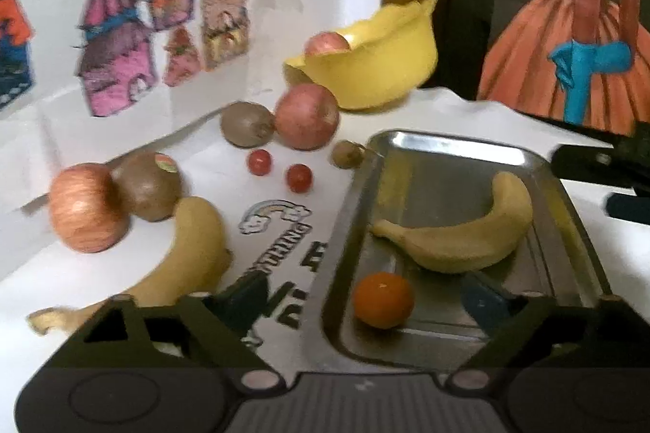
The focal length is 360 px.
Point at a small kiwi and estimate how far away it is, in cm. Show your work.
Pixel: (347, 153)
Edges: (331, 151), (363, 159)
Apparent size = √((363 − 331)² + (159 − 151)²) = 33 px
Actual size ≈ 3.2 cm
Depth = focal length × actual size ÷ apparent size = 360 × 3.2 ÷ 33 = 34.9 cm
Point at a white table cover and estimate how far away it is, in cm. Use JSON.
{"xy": [484, 114], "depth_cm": 52.1}
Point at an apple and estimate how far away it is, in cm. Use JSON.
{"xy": [88, 209], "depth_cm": 19.3}
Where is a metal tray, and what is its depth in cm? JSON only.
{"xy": [576, 221], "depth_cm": 27.8}
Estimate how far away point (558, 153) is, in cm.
17.2
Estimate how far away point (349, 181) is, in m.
0.334
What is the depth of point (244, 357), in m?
0.067
